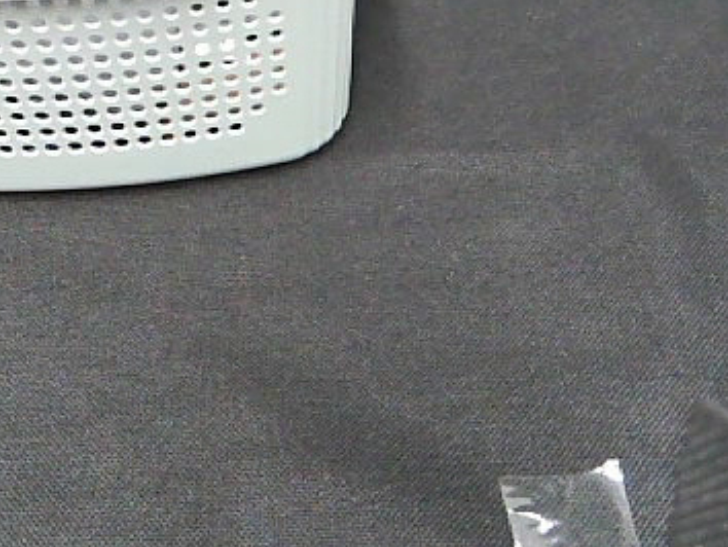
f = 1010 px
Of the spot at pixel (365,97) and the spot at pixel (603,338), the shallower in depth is the spot at pixel (603,338).
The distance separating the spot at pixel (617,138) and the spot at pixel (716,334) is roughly 11.3 cm.
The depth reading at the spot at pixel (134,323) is 42.6 cm.
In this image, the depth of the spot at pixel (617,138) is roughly 49.6 cm.
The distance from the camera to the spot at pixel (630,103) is 51.1 cm.
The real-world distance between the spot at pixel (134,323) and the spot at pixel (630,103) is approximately 26.5 cm.
